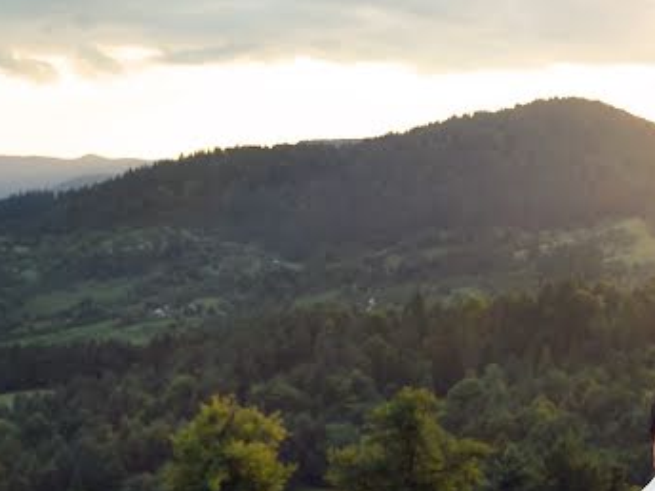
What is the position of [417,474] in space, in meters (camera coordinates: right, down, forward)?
(5.09, 12.78, 52.05)

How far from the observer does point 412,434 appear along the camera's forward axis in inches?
2071

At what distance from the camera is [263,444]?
164ft

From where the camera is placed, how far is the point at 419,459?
52376 mm

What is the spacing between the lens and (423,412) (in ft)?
174

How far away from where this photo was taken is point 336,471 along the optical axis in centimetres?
5378

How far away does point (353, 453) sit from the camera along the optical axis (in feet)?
174

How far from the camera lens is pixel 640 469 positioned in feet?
217

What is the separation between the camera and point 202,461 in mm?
49001

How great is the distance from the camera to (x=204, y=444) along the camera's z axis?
49465mm
